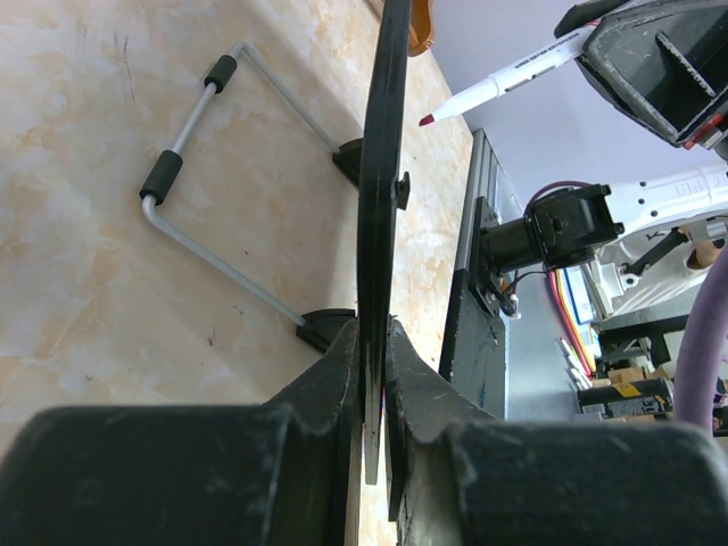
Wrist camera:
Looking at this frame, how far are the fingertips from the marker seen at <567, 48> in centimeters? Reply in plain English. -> The straight-line distance between the gripper tips and the marker seen at <567, 48> is 14.4 cm.
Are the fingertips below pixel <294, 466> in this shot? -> No.
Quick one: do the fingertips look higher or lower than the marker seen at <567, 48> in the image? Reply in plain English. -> The fingertips are lower in the image.
